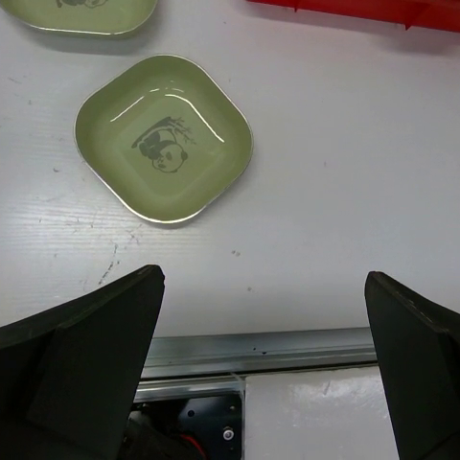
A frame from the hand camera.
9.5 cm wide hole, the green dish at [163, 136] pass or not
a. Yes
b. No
b. No
